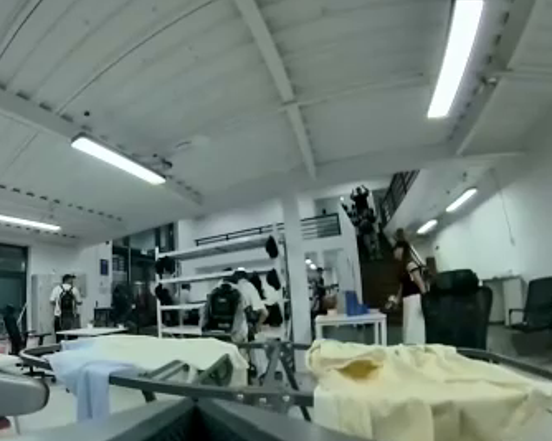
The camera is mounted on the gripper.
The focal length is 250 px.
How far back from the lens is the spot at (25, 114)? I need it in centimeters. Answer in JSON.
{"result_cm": 144}
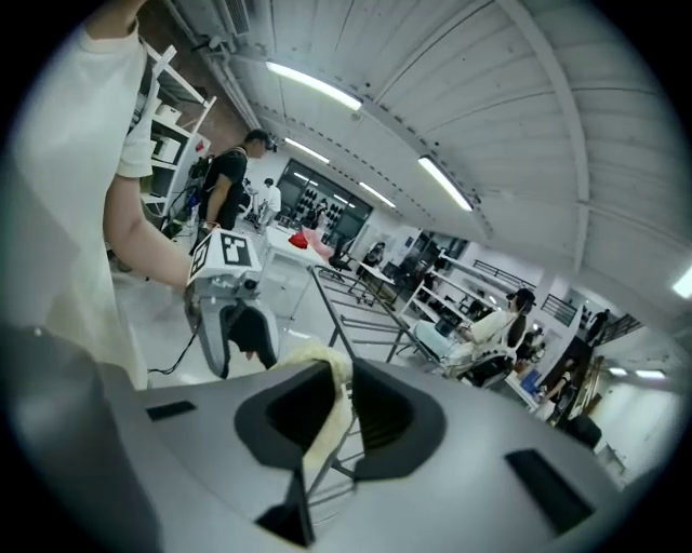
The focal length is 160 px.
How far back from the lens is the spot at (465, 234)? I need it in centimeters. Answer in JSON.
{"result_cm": 351}
